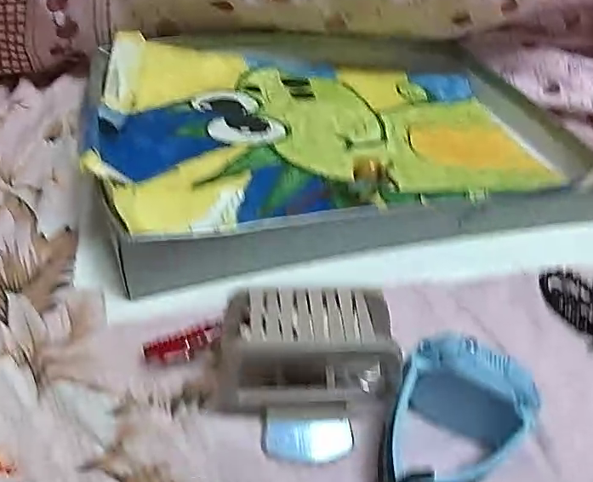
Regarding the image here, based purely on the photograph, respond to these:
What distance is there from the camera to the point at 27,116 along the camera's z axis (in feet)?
1.15

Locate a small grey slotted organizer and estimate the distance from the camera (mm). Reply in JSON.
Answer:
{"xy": [309, 344], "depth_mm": 160}

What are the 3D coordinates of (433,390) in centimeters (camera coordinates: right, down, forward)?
(5.1, 5.6, 18.6)

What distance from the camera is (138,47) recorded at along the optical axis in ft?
1.21

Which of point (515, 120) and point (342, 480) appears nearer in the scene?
point (342, 480)

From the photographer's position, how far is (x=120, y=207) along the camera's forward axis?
219 millimetres

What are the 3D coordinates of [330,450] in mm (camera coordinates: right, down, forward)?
(11, 75, 178)

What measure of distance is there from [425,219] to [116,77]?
0.820 ft

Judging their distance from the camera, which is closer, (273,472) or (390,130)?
(273,472)

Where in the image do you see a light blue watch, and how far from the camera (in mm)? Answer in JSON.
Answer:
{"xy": [454, 404], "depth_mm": 184}

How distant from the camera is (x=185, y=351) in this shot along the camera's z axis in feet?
0.68

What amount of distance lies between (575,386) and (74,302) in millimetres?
241

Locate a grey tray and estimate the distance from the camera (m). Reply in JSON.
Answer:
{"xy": [360, 226], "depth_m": 0.255}

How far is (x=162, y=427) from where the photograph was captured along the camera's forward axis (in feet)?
0.59

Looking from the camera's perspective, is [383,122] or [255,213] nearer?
[255,213]

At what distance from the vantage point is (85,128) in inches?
10.05

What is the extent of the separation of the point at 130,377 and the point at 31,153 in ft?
0.61

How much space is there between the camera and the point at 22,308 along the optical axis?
21.5cm

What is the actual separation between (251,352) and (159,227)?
12.8 centimetres

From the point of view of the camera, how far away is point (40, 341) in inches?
8.01
